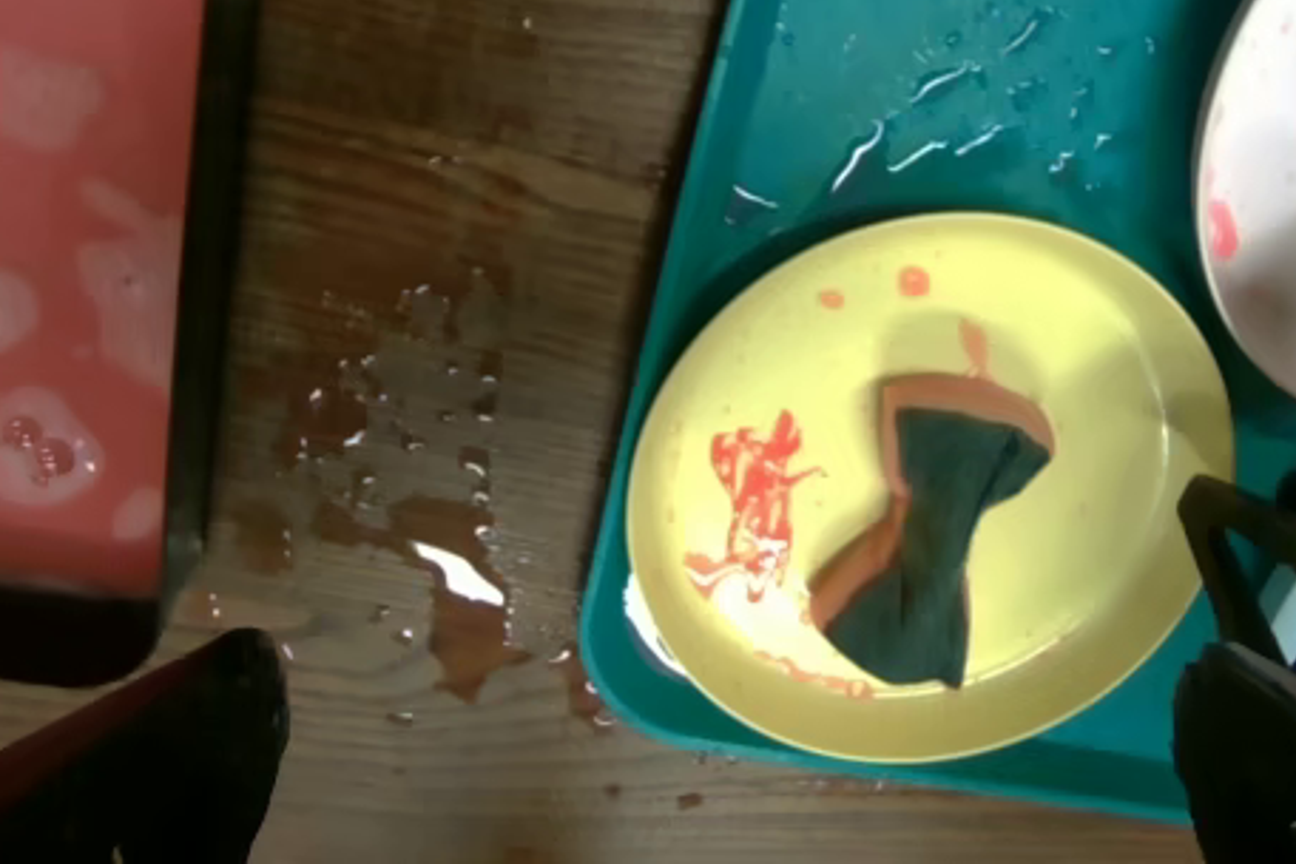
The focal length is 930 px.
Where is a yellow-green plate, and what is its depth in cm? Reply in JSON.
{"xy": [962, 294], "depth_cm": 27.6}
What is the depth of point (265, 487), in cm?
28.4
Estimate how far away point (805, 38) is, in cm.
25.1
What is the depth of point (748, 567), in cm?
30.2
